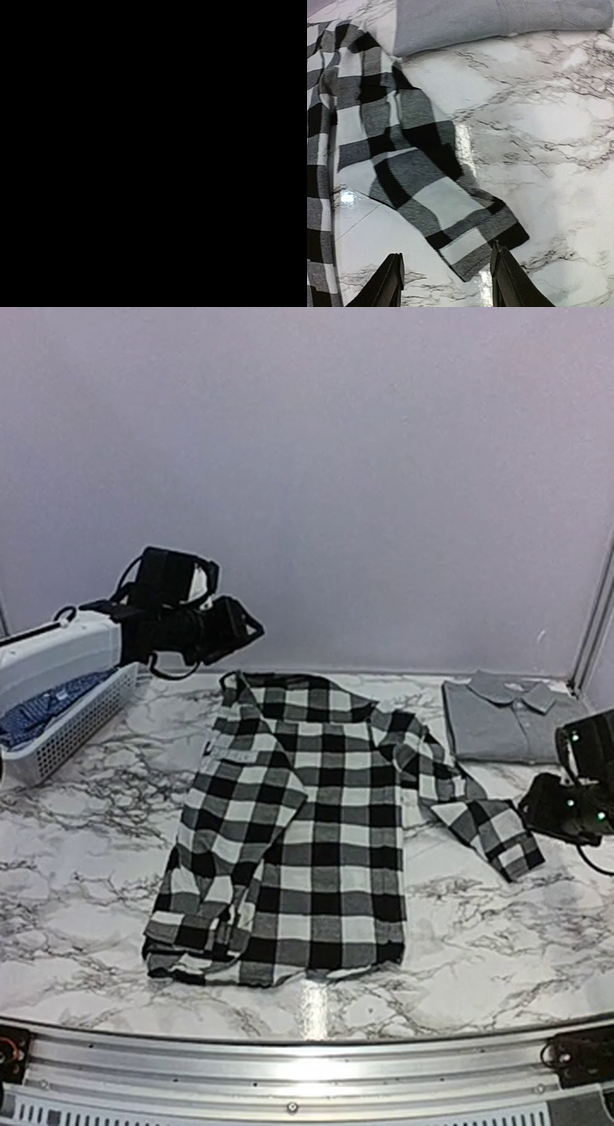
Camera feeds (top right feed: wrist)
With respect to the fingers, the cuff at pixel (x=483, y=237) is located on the right.
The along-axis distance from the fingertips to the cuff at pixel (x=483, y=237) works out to 57 mm.
